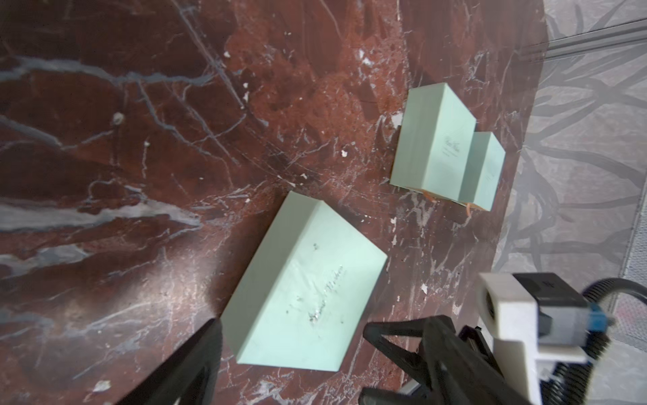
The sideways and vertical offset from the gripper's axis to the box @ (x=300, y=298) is 1.4 cm to the left and 2.4 cm down.
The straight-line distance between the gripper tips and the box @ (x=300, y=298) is 4.6 cm.
